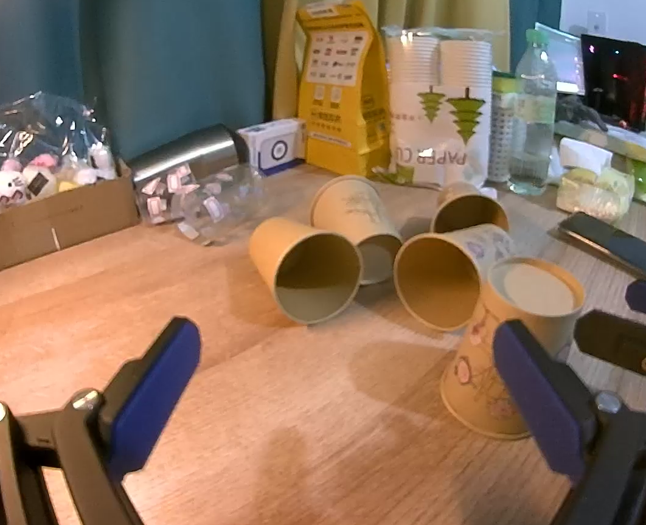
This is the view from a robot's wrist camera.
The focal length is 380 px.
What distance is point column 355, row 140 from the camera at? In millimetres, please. 503 millimetres.
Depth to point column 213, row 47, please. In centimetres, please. 44.4 centimetres.
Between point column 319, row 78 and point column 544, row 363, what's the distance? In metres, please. 0.533 metres.
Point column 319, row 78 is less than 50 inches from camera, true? Yep.
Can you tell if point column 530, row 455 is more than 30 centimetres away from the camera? Nope.
